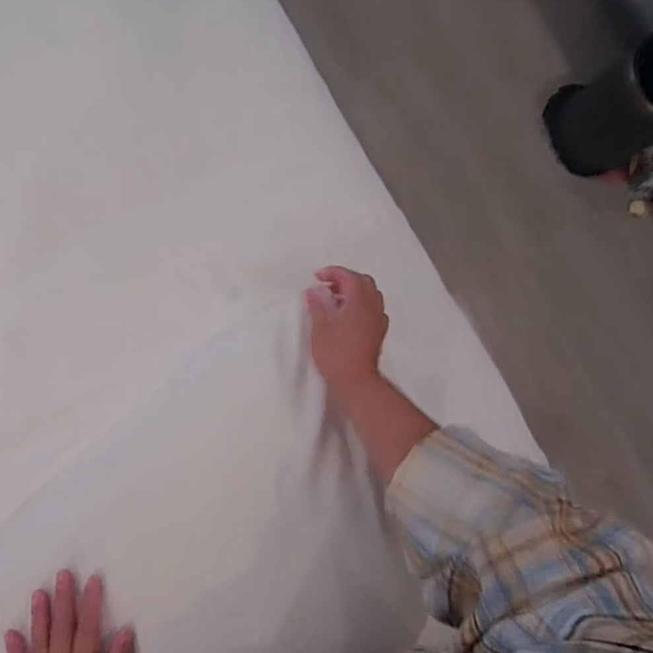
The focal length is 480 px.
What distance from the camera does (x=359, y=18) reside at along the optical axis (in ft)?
4.90

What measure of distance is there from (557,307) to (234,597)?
1.23 metres

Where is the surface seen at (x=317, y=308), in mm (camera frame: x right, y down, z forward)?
(-11, -14, 447)

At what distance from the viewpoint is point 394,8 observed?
59.31 inches

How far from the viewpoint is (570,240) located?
1395mm

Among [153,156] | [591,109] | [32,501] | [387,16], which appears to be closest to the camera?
[32,501]

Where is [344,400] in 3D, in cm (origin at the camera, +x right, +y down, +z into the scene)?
(1.3, 6.7, 42.9)

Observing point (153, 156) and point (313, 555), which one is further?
point (153, 156)

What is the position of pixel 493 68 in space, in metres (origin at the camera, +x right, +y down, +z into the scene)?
(0.466, -0.730, 1.497)

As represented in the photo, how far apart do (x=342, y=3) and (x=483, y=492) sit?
158.2 centimetres

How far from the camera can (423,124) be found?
1.50 metres

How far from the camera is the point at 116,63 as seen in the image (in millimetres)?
624

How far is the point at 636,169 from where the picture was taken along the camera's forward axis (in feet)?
4.88

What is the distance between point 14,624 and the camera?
36.9 centimetres

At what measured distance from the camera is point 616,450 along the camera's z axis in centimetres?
135.8

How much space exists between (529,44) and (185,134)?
4.075 feet

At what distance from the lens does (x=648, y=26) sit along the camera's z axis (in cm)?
142.6

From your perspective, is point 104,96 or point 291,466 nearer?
point 291,466

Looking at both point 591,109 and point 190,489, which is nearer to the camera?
point 190,489

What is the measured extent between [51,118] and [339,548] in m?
0.63

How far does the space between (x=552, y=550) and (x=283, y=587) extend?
22.9cm

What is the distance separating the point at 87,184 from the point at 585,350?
1261 mm

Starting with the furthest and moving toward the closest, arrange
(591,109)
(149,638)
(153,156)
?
(591,109) → (153,156) → (149,638)
